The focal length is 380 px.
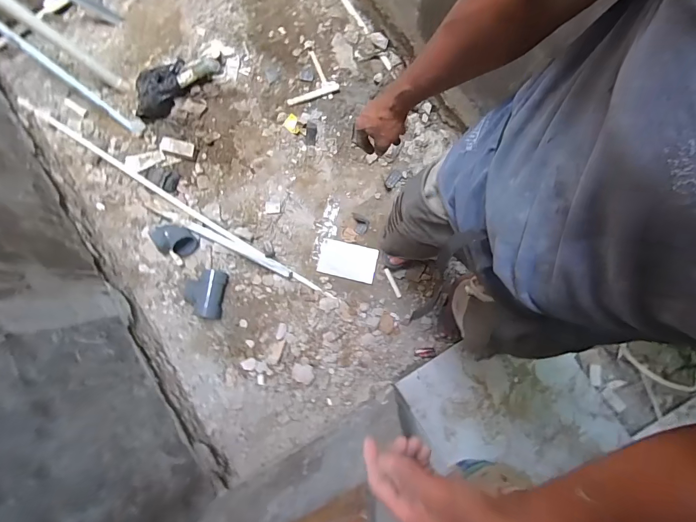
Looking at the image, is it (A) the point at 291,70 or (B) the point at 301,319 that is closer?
(B) the point at 301,319

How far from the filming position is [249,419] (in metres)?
1.437

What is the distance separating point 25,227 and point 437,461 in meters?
1.549

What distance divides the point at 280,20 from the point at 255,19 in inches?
4.76

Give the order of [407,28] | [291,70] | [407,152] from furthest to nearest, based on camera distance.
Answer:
1. [291,70]
2. [407,152]
3. [407,28]

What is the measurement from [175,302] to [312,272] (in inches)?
23.04

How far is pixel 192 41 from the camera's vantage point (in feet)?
5.536

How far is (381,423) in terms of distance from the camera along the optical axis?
3.319ft

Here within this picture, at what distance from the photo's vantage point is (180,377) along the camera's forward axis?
57.89 inches

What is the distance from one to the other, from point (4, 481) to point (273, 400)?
809 millimetres

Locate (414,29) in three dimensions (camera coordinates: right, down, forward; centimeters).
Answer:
(22.5, -78.9, 128.2)

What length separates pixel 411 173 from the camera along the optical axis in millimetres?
1482

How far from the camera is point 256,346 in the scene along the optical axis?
1.451 metres

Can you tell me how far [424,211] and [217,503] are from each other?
3.894ft

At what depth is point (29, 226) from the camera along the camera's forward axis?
120.0 cm

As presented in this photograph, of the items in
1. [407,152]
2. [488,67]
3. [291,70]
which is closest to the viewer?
[488,67]

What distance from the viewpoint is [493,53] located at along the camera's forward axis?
42.3 cm

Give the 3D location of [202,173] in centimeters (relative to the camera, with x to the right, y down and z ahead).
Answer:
(-61.8, -37.1, 159.5)

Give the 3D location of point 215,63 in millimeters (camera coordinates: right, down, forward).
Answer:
(-562, -836, 1592)

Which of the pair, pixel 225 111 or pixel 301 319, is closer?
pixel 301 319

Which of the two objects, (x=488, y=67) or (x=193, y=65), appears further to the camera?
(x=193, y=65)

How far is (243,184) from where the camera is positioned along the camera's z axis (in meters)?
1.554

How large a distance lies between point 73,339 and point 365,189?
1086mm
